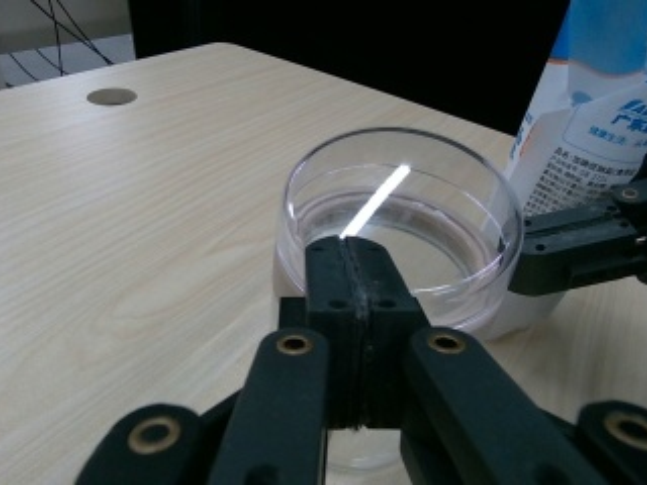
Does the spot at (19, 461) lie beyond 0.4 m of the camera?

No.

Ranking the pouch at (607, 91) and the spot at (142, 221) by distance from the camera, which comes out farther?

spot at (142, 221)

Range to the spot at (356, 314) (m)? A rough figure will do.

0.08

